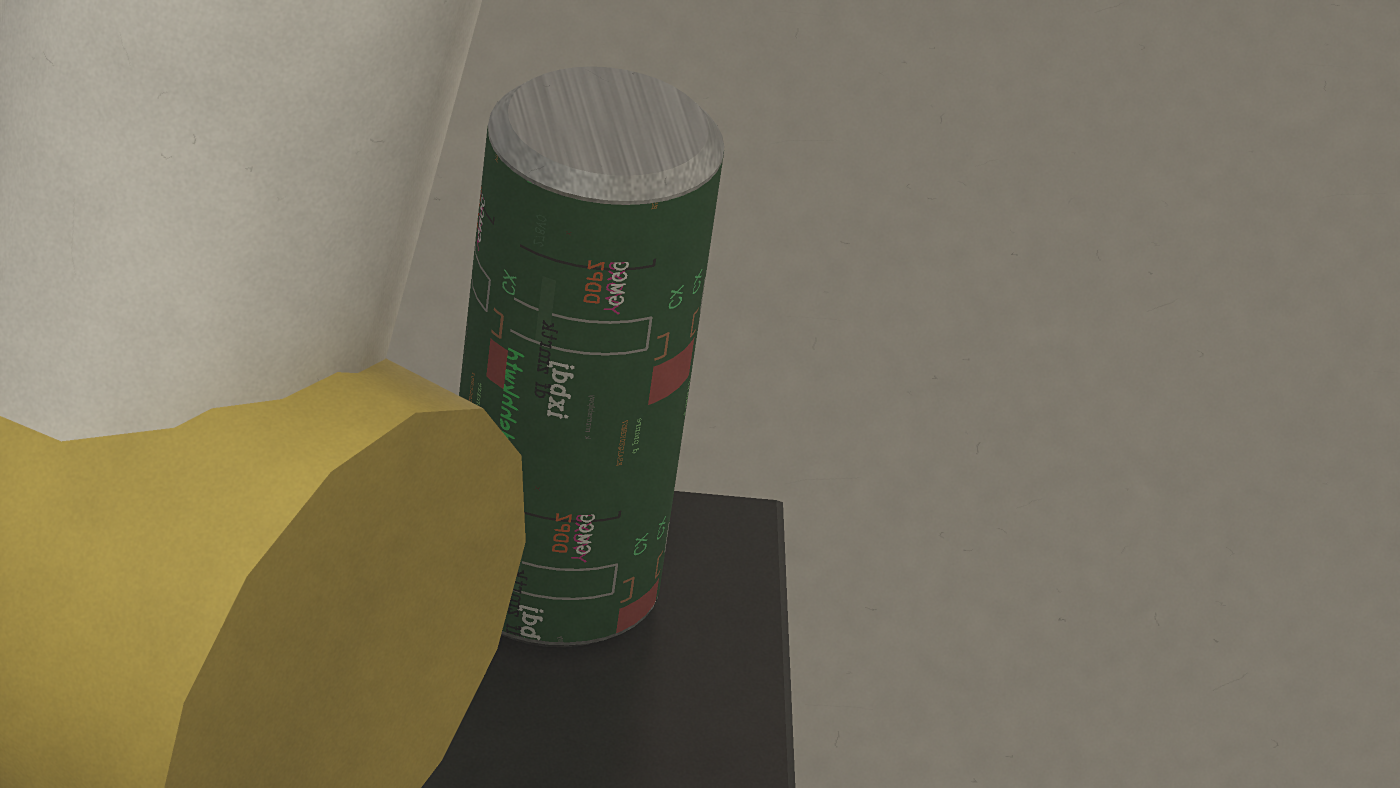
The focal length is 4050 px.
The distance between the lens and the can at x=590, y=331 is 90 centimetres.
With the point at x=584, y=182 set to zero depth, the point at x=460, y=266 sits at 159 centimetres.
Relative to the camera, the point at x=111, y=777 sits at a depth of 66 centimetres.
The point at x=549, y=407 sits 92 centimetres from the camera.
Measured from the camera, the point at x=344, y=636 is 68 centimetres away.
The extra depth of the point at x=719, y=148 over the point at x=363, y=773 is 19 centimetres.
